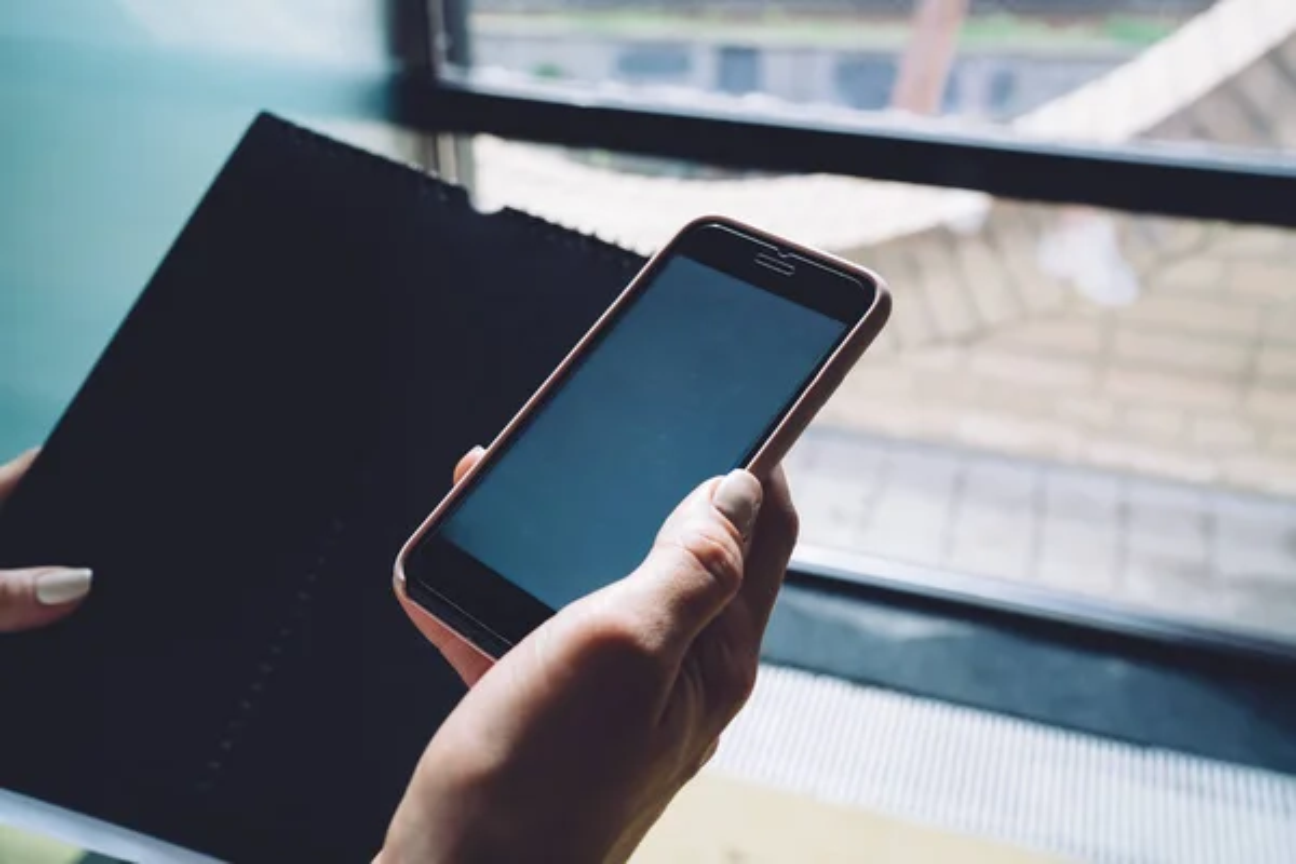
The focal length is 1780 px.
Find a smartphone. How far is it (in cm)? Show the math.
Position in the image: (642, 426)
Endpoints: (426, 612), (832, 258)
Span in pixels = √((832 - 426)² + (612 - 258)²) = 539 px
Physical span ≈ 14.5 cm
Distance = focal length · physical span / span in pixels = 1780 · 14.5 / 539 = 47.9 cm
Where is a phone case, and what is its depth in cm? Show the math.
Position in the image: (605, 320)
Endpoints: (394, 575), (878, 277)
Span in pixels = √((878 - 394)² + (575 - 277)²) = 568 px
Physical span ≈ 14.8 cm
Distance = focal length · physical span / span in pixels = 1780 · 14.8 / 568 = 46.4 cm
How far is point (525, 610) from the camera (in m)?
0.465
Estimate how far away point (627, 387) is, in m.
0.488
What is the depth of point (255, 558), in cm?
54.3
